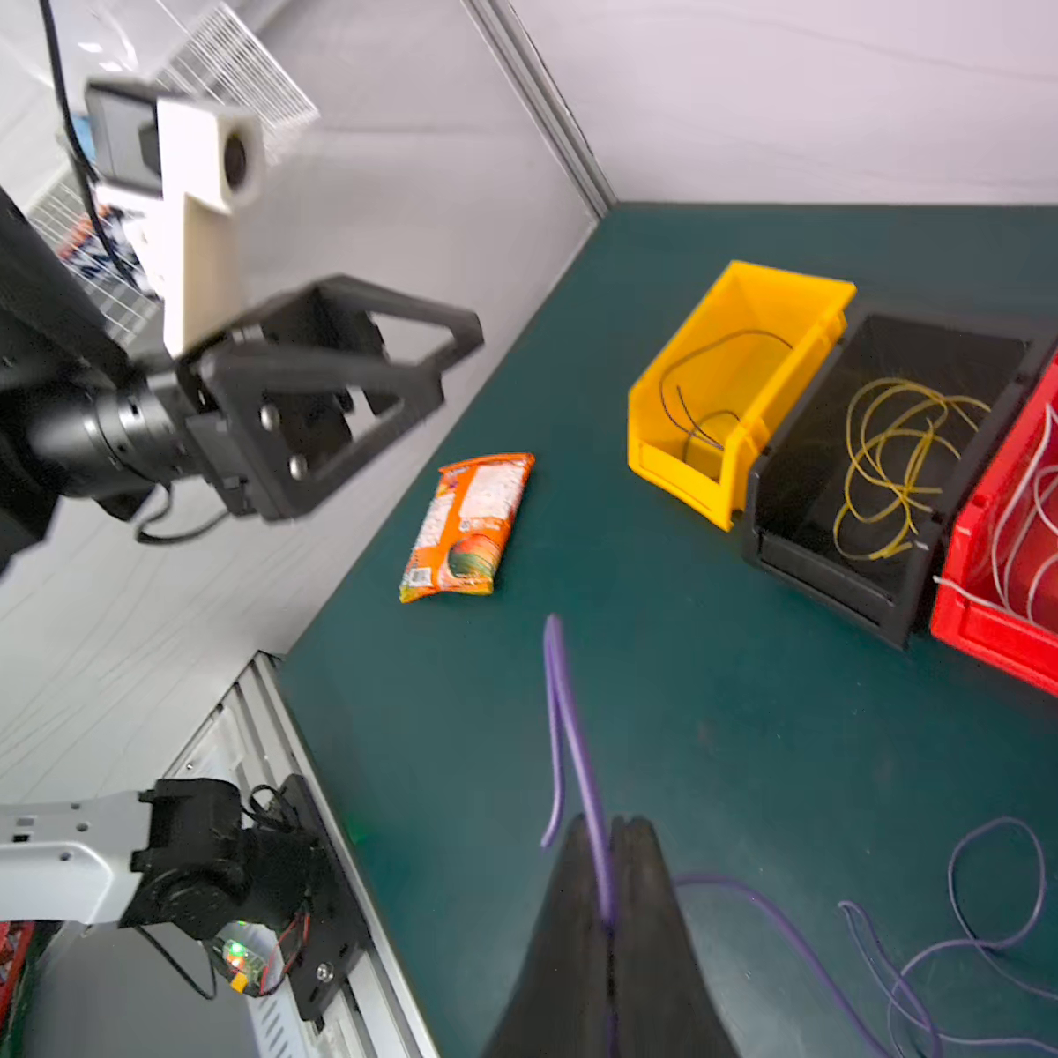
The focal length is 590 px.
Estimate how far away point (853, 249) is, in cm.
56.4
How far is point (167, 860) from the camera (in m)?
0.399
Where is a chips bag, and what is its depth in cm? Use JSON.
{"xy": [481, 487], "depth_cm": 63.2}
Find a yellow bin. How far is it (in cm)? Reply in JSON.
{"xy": [740, 361], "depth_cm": 51.8}
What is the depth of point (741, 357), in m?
0.518
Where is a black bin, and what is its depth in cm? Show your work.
Pixel: (980, 358)
Edge pixels: (812, 596), (948, 315)
Span in the image = √((948 - 812)² + (596 - 315)²) = 312 px
True span ≈ 19.0 cm
Depth = focal length × true span / span in the image = 590 × 19.0 / 312 = 35.9 cm
